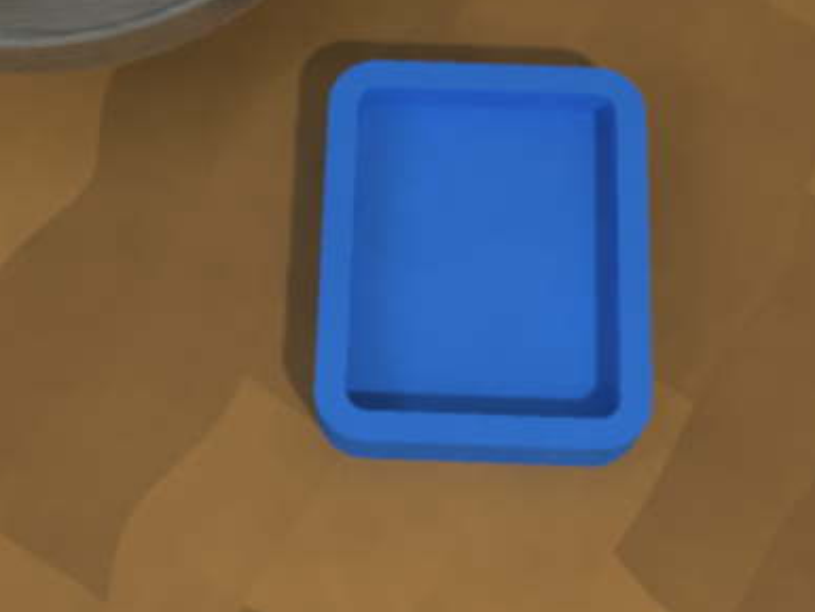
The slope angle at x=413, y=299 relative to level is 0 deg.
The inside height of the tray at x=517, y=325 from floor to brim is 1 cm.
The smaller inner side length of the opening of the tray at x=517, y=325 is 8 cm.
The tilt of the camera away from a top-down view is 20 deg.
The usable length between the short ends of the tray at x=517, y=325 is 10 cm.
